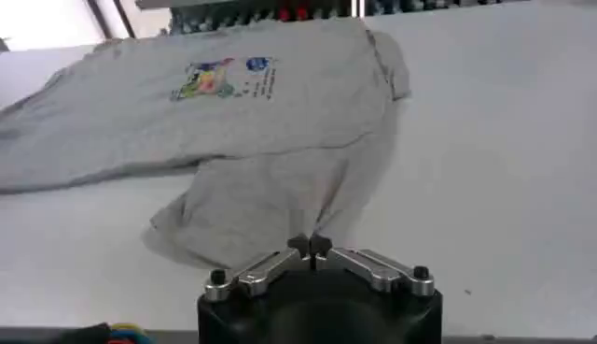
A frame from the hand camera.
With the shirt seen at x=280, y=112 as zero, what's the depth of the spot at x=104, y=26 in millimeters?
1600 millimetres
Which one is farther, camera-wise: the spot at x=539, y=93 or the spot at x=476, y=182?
The spot at x=539, y=93
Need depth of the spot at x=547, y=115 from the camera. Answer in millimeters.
317 millimetres
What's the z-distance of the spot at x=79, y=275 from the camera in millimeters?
250 millimetres
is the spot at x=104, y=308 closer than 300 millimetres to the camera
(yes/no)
Yes
